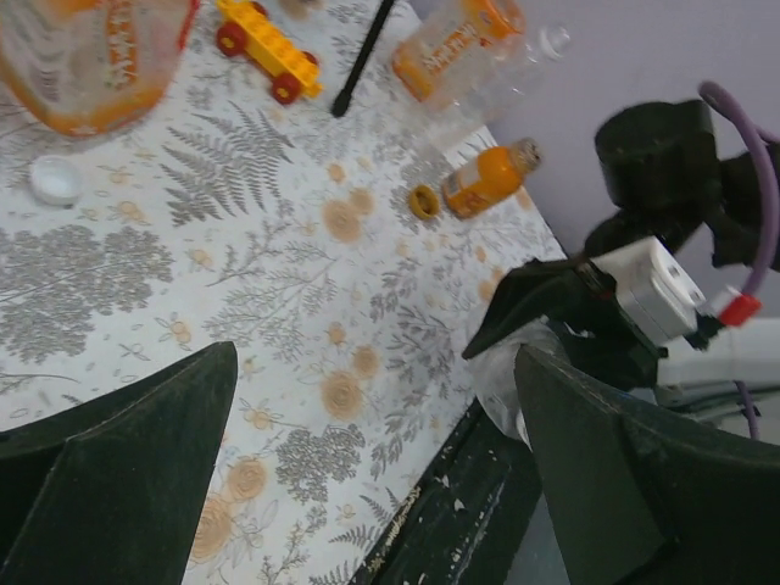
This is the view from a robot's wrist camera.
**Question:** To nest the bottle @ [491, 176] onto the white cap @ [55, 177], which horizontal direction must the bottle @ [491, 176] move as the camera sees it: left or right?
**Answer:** Left

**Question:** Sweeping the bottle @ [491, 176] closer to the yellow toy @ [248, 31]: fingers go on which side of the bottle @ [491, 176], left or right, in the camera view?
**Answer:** Right

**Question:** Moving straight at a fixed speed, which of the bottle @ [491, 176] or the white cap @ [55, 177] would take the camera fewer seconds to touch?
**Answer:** The white cap

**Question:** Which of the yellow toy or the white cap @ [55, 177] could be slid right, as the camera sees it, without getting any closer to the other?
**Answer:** The yellow toy

